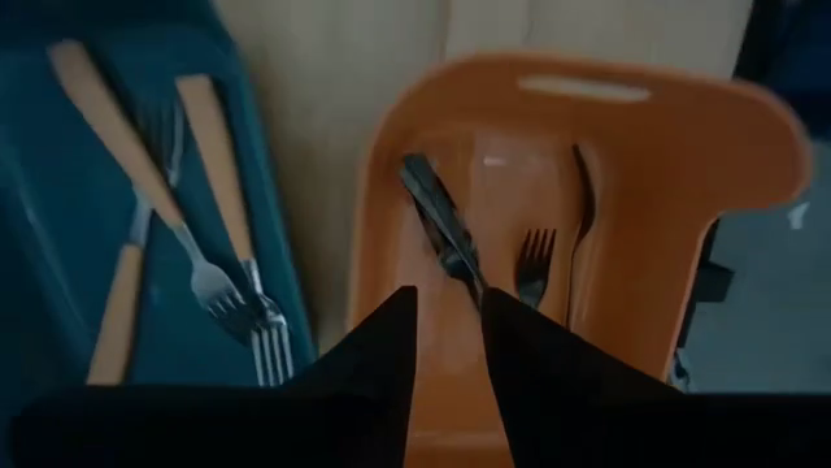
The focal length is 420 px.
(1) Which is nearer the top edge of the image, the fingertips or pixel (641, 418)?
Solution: The fingertips.
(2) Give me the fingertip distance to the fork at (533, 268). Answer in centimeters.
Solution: ~19.9 cm.
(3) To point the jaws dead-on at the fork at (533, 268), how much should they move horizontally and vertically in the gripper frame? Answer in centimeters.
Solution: Right by 7.0 cm, down by 6.6 cm.
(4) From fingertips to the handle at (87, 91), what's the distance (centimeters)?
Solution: ~25.0 cm.
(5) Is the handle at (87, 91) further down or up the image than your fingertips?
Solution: Up.
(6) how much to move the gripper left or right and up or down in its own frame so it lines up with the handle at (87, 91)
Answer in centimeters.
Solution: Left by 19.5 cm, up by 5.3 cm.
